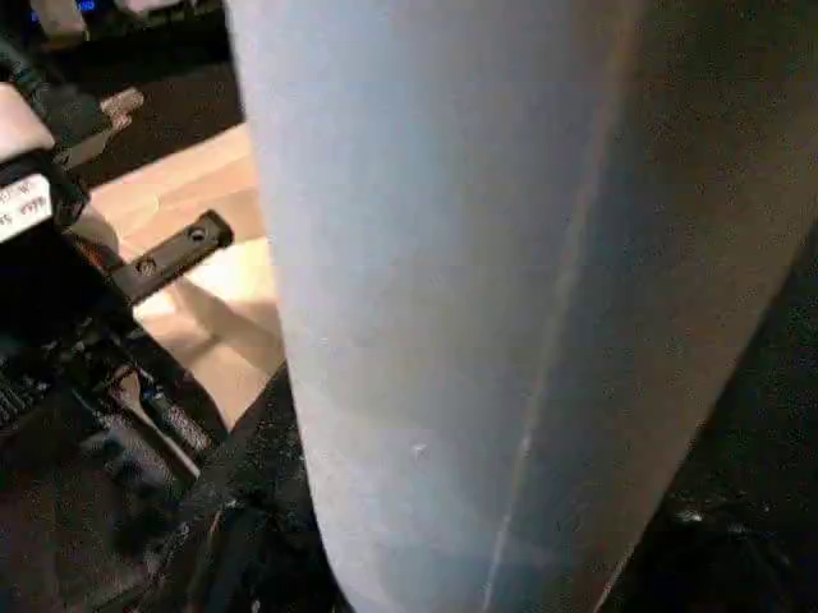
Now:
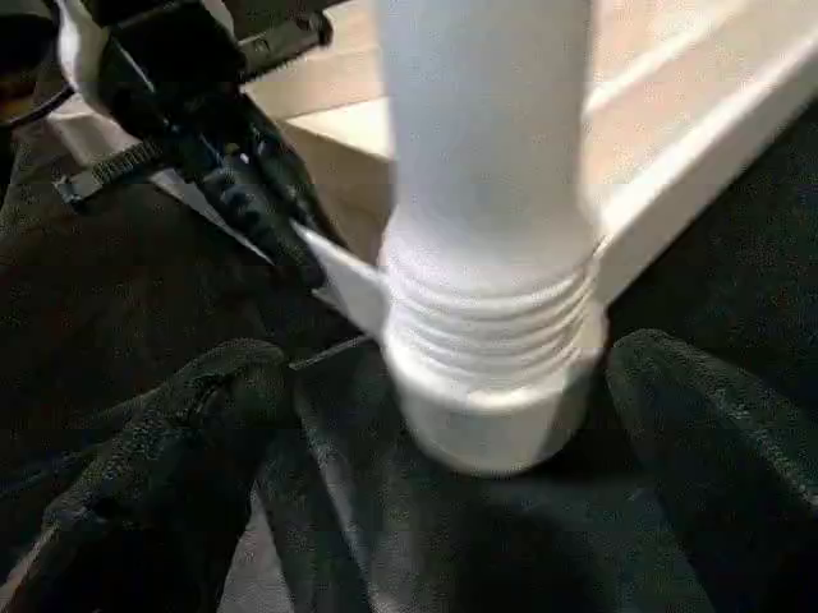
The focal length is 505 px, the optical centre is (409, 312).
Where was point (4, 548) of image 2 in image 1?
out of view
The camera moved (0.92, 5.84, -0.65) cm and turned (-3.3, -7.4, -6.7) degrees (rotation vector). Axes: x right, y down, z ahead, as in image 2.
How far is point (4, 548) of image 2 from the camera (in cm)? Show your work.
In image 1: out of view, so can't triangulate
Estimated depth ≈ 14.6 cm
